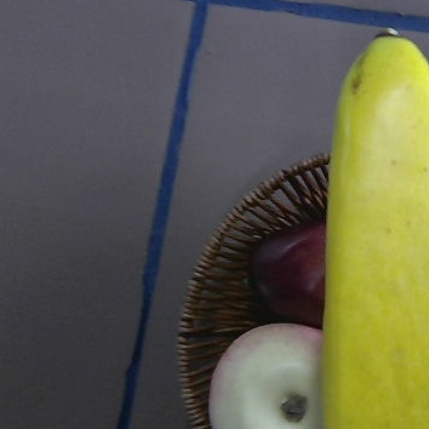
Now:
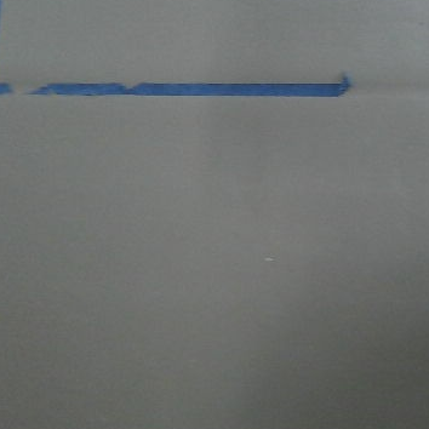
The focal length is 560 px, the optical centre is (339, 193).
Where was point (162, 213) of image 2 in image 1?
out of view
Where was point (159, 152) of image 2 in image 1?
out of view
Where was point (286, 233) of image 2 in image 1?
[5, 129]
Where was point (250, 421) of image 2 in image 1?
out of view
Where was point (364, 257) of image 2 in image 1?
[78, 163]
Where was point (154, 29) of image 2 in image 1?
out of view
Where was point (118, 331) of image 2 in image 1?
out of view
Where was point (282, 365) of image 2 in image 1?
out of view
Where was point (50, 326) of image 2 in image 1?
out of view
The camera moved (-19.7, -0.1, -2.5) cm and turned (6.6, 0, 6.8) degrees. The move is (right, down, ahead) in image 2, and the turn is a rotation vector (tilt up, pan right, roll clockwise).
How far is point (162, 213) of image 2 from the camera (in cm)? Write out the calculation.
Same point in image 1: out of view, so can't triangulate
Depth ~ 43.7 cm
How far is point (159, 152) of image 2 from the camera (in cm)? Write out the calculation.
Same point in image 1: out of view, so can't triangulate
Depth ~ 44.3 cm
